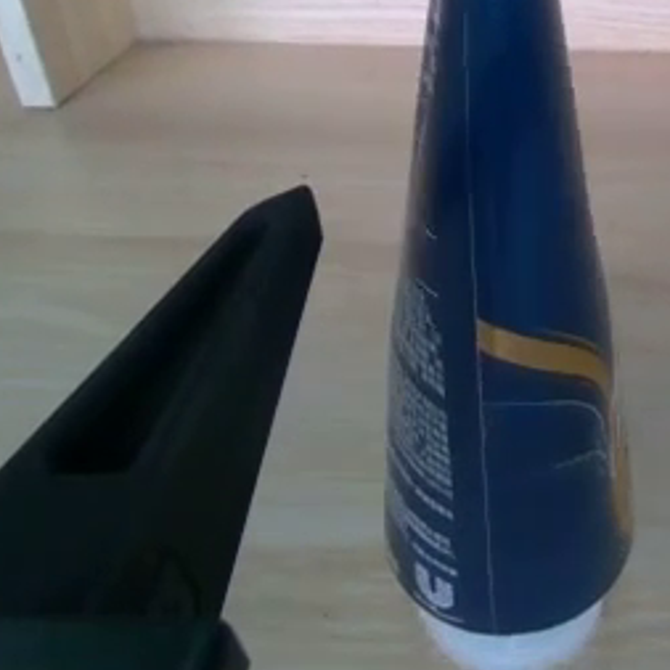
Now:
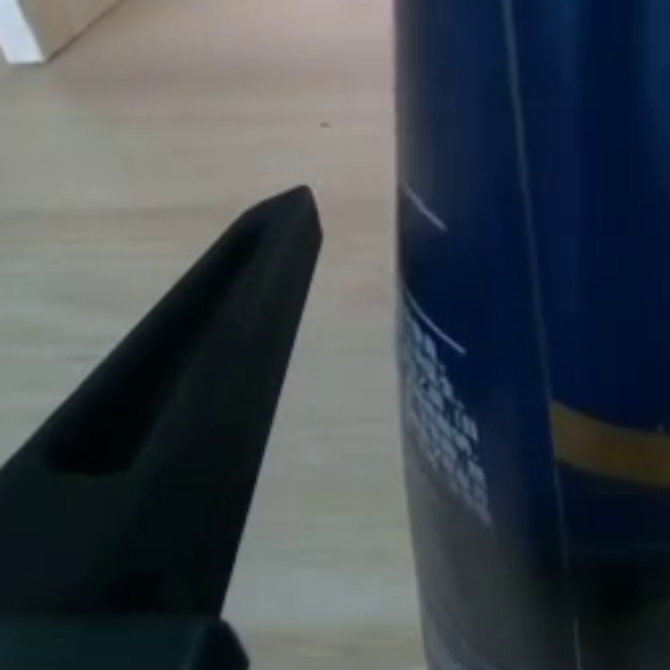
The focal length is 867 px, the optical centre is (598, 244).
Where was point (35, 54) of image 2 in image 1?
[48, 99]
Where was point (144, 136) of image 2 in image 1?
[145, 175]
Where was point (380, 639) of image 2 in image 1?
[335, 556]
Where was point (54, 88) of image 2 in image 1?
[63, 131]
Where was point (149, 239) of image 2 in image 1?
[152, 260]
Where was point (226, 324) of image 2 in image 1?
on the gripper
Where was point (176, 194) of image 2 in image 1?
[174, 225]
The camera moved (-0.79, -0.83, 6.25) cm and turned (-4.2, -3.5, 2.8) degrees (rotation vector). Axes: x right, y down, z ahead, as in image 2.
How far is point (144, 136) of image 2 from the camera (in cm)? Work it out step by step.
Same point in image 1: (145, 175)
Lens distortion: small
With the camera's turn undone = (145, 175) rotated by (4.2, 3.5, -2.8) degrees = (203, 134)
Shift in x = 203 − 144 = 59 px
Pixels from centre = 203 − 598 = -395 px
Depth = (focal length × move right − pixels from centre × move ahead) / shift = (867 × (-0.79) − (-395) × 6.25) / 59 = (-684.93 − (-2468.75)) / 59 = 1783.82 / 59 = 30.2 cm
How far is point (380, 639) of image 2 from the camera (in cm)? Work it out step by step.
Same point in image 1: (335, 556)
Lens distortion: small
With the camera's turn undone = (335, 556) rotated by (4.2, 3.5, -2.8) degrees = (411, 492)
Shift in y = 492 − 639 = -147 px
Pixels from centre = 492 − 244 = 248 px
Depth = (focal length × move down − pixels from centre × move ahead) / shift = (867 × (-0.83) − 248 × 6.25) / (-147) = (-719.61 − 1550) / (-147) = -2269.61 / (-147) = 15.4 cm
